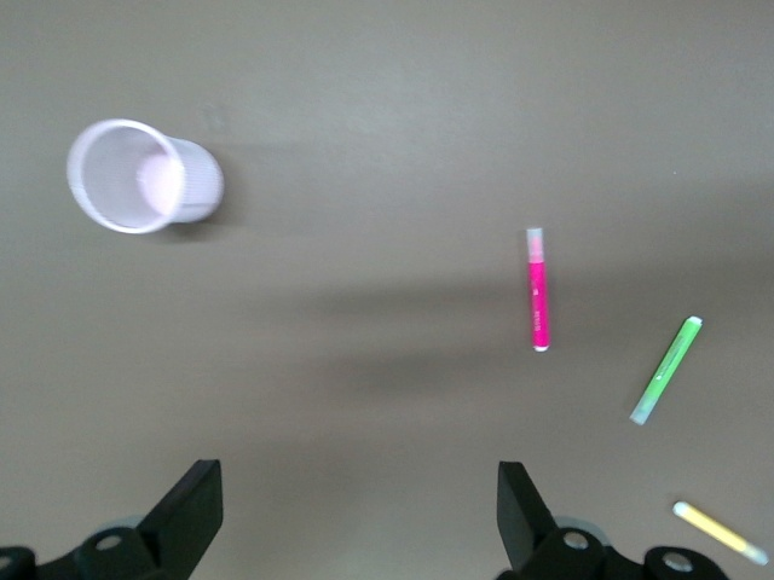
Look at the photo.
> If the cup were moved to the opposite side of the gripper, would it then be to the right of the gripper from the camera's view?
yes
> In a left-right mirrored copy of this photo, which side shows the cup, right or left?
right
